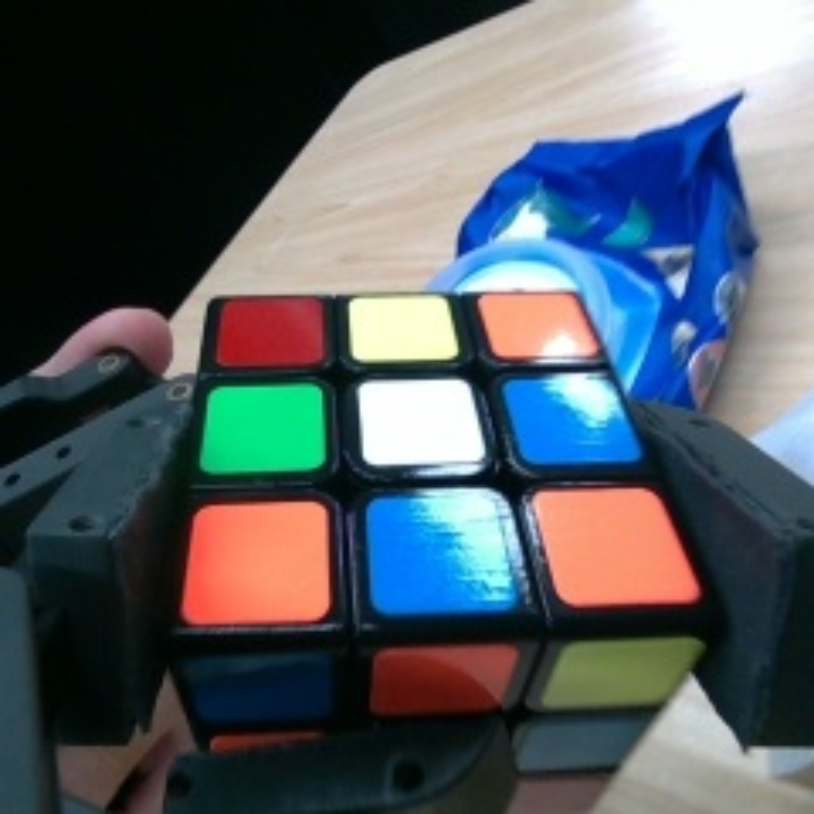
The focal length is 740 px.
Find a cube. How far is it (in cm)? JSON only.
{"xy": [415, 456], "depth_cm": 9.1}
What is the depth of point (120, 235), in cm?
106.5
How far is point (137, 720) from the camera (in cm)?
7.2
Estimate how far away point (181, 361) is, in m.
0.48
